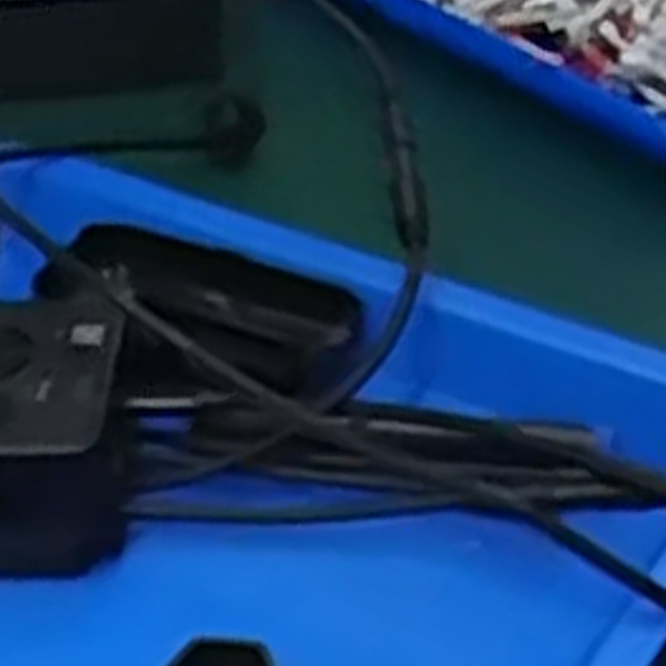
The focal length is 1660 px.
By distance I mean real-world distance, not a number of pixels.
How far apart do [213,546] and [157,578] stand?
0.020 metres

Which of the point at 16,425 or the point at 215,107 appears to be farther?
the point at 215,107

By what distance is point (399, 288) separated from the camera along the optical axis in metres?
0.532

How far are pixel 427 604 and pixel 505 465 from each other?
0.047 meters

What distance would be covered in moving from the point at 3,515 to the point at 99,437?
0.036 m

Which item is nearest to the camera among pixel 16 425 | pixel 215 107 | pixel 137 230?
pixel 16 425

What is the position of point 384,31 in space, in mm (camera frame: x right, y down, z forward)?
(23, -133, 741)

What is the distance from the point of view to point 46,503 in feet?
1.553

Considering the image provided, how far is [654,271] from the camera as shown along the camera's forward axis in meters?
0.654

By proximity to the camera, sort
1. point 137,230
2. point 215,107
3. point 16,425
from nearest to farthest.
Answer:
point 16,425
point 137,230
point 215,107

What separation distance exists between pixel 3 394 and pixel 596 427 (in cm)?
18.2

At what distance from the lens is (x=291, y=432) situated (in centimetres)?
50.9

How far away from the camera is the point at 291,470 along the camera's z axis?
19.98 inches

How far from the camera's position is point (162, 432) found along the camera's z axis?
52.0 cm

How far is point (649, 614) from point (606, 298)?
0.859 feet

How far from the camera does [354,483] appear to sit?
0.498m

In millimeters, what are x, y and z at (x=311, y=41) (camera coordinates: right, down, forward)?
(-9, -122, 706)

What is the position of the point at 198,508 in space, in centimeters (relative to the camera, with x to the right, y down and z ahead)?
(-4.1, 5.4, 50.4)

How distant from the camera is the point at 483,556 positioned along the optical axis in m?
0.476

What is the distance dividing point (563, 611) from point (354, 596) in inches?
2.40

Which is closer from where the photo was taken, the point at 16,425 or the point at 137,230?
the point at 16,425

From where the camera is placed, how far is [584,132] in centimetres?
67.9
